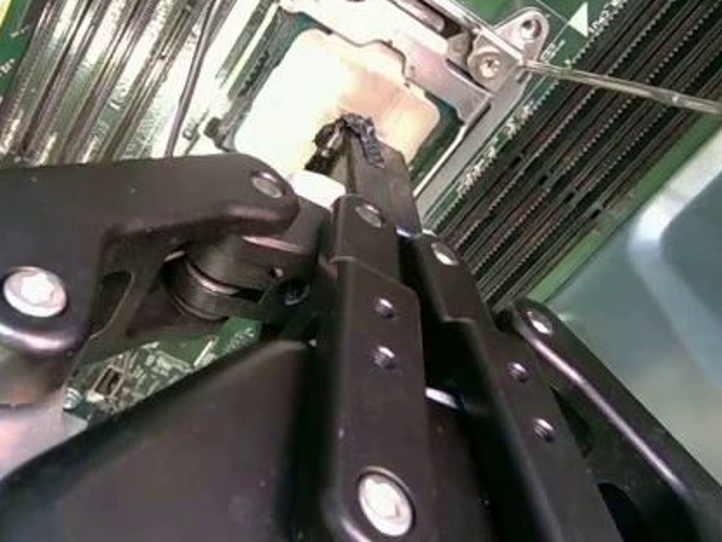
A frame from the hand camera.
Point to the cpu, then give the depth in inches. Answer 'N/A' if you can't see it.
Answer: (312, 85), 7 in
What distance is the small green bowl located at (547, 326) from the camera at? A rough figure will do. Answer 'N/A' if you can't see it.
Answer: N/A
